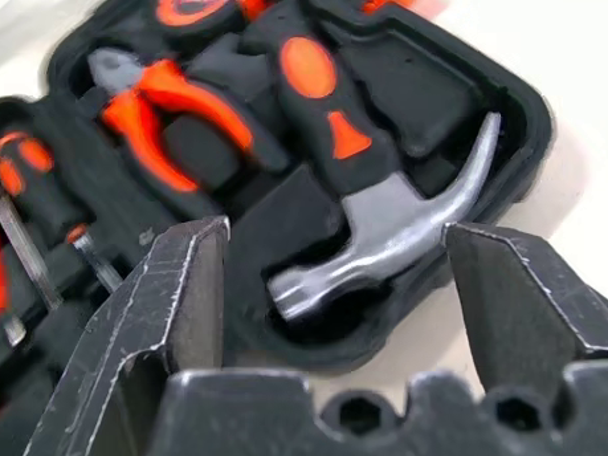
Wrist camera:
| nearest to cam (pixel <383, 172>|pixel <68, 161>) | pixel <383, 172> |
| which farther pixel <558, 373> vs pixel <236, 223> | pixel <236, 223> |
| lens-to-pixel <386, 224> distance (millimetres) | 185 |
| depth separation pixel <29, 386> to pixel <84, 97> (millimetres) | 71 |
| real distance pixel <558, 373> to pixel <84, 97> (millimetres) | 265 |
